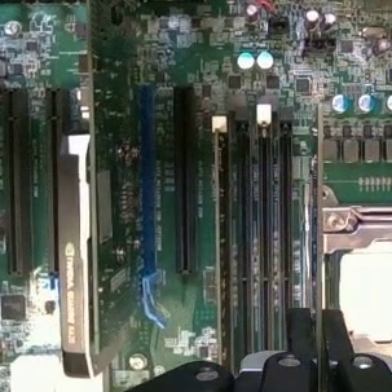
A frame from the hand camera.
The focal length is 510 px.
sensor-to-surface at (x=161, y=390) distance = 0.098 m.
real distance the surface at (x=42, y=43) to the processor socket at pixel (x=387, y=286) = 0.206 m.
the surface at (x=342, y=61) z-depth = 0.240 m.
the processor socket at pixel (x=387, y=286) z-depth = 0.238 m.
